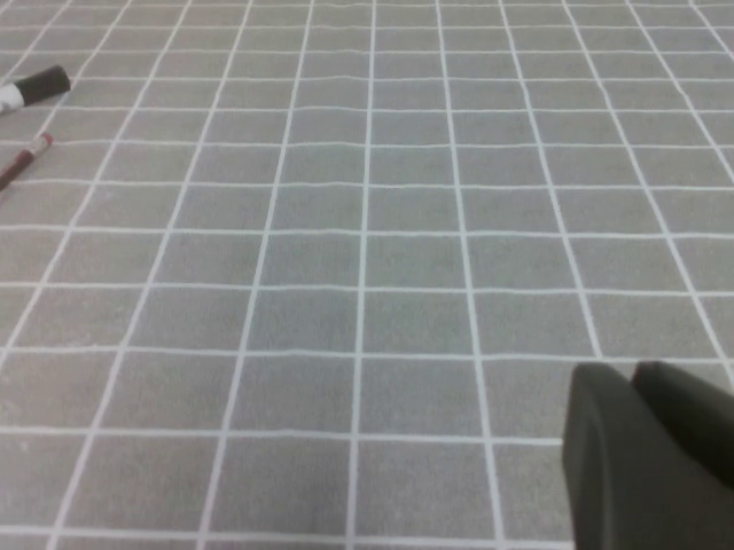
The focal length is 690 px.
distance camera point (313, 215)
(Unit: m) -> Roughly 0.349 m.
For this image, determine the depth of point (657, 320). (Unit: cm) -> Point (657, 320) sits about 28.9 cm away.
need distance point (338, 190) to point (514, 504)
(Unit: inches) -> That's roughly 7.5 in.
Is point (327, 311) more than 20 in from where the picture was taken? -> no
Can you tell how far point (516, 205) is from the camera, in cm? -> Looks like 34.9 cm.
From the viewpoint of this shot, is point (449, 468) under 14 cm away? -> no
